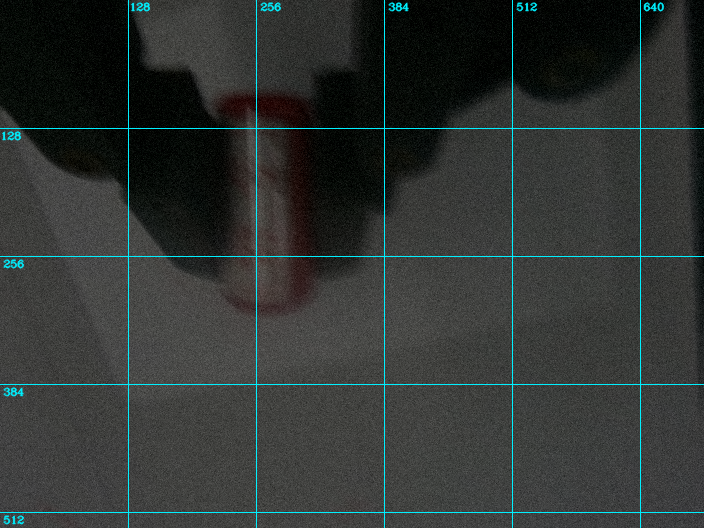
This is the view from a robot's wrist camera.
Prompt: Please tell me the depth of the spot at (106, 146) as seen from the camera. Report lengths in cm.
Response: About 6.4 cm

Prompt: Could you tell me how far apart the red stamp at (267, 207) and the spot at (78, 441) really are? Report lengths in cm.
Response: About 12.1 cm

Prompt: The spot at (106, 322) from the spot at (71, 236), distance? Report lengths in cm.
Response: About 2.8 cm

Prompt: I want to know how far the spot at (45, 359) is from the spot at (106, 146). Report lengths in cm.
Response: About 11.5 cm

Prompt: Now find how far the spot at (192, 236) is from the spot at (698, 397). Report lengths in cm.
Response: About 16.1 cm

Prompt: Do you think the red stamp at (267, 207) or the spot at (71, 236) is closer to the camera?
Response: The red stamp at (267, 207)

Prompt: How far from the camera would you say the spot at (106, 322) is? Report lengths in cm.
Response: About 14.0 cm

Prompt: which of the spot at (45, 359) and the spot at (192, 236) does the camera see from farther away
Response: The spot at (45, 359)

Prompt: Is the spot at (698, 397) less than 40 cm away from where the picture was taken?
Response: Yes

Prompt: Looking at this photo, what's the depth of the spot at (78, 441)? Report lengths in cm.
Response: About 15.4 cm

